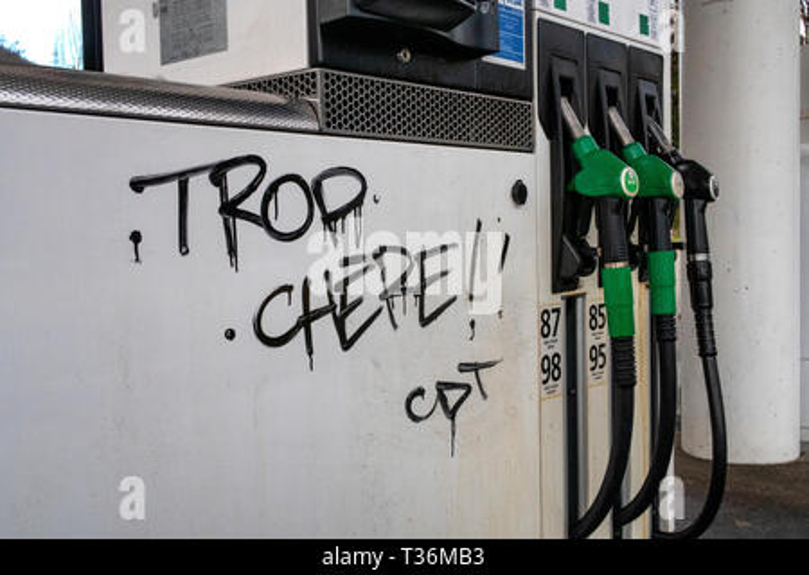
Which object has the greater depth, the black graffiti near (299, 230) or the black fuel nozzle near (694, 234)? black fuel nozzle
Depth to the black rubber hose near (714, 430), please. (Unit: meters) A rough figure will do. 2.6
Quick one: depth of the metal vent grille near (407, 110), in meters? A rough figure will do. 2.3
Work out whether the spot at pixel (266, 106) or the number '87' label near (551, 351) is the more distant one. number '87' label near (551, 351)
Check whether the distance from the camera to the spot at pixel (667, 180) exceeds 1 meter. Yes
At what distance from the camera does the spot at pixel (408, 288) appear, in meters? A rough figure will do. 2.3
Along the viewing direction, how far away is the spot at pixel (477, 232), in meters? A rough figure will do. 2.4
